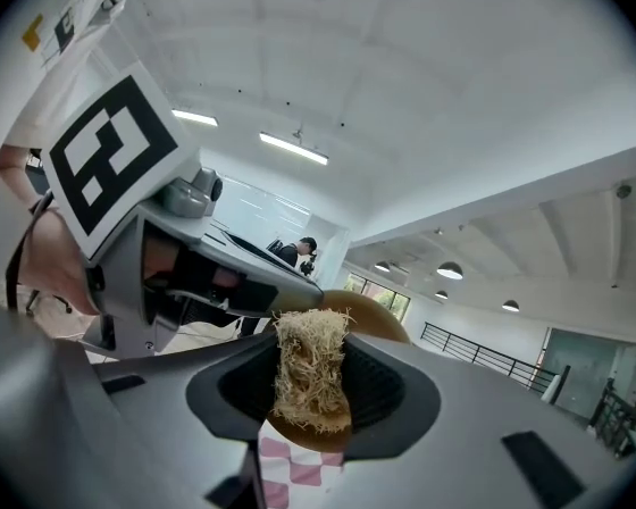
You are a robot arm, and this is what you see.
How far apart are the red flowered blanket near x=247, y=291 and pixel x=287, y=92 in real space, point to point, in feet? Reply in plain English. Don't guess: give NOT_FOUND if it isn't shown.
NOT_FOUND
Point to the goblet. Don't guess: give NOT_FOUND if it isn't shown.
NOT_FOUND
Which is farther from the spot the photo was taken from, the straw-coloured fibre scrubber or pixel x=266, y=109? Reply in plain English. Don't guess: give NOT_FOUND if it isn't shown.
I think pixel x=266, y=109.
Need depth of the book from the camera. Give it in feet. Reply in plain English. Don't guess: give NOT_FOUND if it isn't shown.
NOT_FOUND
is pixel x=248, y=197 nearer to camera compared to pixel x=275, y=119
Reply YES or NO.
NO
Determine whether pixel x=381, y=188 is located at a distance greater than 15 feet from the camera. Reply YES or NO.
NO
